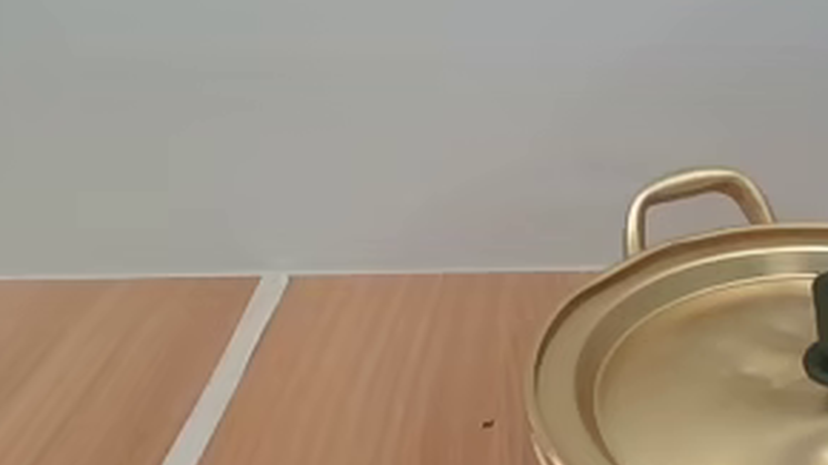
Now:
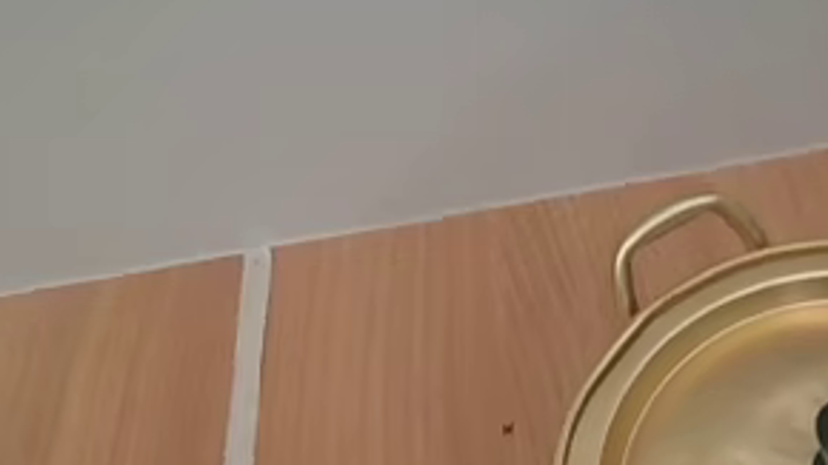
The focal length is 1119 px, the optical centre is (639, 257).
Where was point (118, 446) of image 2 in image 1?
[85, 396]
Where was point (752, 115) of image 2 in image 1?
[775, 212]
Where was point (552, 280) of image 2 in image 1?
hidden
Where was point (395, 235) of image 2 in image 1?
[412, 280]
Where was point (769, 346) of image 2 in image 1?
[771, 292]
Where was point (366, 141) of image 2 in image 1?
[408, 167]
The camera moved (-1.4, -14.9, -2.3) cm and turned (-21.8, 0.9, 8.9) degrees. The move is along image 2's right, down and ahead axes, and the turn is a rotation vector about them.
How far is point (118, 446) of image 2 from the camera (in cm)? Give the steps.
Match in image 1: (85, 396)
Lens distortion: small
With the camera's turn undone = (85, 396) rotated by (21.8, -0.9, -8.9) degrees = (52, 53)
Parallax in y = 53 − 446 = -393 px
Pixels from centre = 53 − 257 = -204 px
Depth = (focal length × move down − pixels from centre × move ahead) ÷ parallax = (1119 × (-14.9) − (-204) × (-2.3)) ÷ (-393) = (-16673.1 − 469.2) ÷ (-393) = -17142.3 ÷ (-393) = 43.6 cm
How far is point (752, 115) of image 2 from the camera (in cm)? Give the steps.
Match in image 1: (775, 212)
Lens distortion: small
With the camera's turn undone = (775, 212) rotated by (21.8, -0.9, -8.9) degrees = (725, -264)
Parallax in y = -264 − 115 = -379 px
Pixels from centre = -264 − 257 = -521 px
Depth = (focal length × move down − pixels from centre × move ahead) ÷ parallax = (1119 × (-14.9) − (-521) × (-2.3)) ÷ (-379) = (-16673.1 − 1198.3) ÷ (-379) = -17871.4 ÷ (-379) = 47.2 cm
